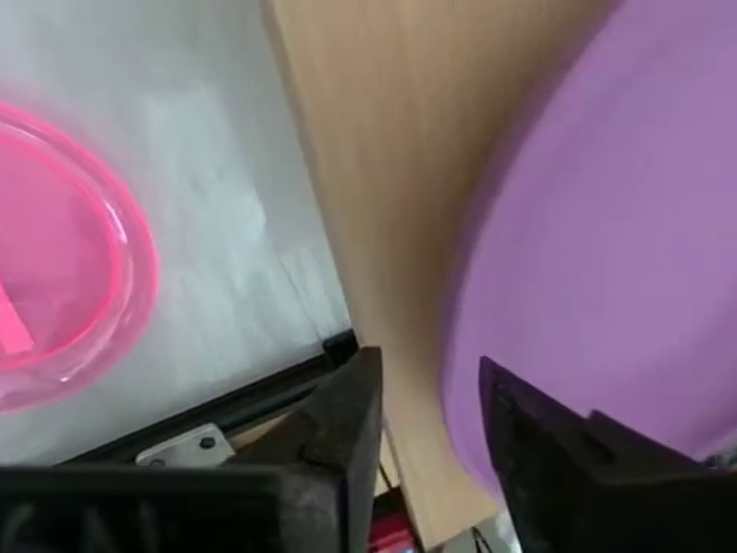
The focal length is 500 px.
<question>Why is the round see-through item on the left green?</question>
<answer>It isn't green; it's pink.</answer>
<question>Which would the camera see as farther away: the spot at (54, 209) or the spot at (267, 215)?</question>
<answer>The spot at (267, 215)</answer>
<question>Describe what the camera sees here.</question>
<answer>A large, smooth purple dish-like object sits at the right on a light wooden surface, and a round, translucent pink item is partly visible at the left on a shiny greyish-white surface. Black gripper fingers reach in from the bottom of the view. Between them, near the bottom, there is a glimpse of something red.</answer>
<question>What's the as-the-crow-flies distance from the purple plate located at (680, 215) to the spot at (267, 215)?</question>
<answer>About 7.6 inches</answer>
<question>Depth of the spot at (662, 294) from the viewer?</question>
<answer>About 7.2 inches</answer>
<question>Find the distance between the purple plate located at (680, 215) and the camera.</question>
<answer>About 6.4 inches</answer>
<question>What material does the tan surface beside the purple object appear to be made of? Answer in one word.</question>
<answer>Wood</answer>
